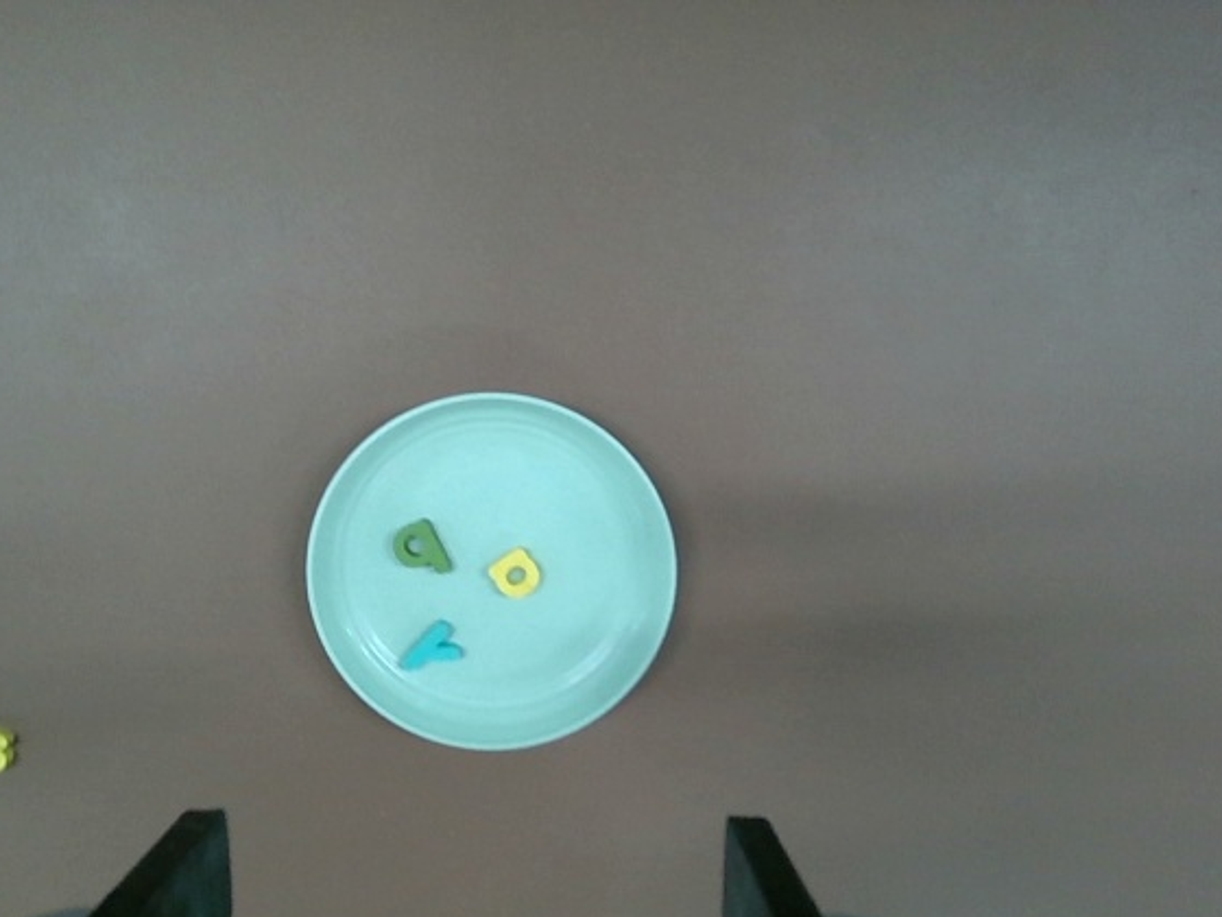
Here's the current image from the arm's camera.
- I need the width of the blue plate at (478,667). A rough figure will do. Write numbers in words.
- Twenty centimetres.
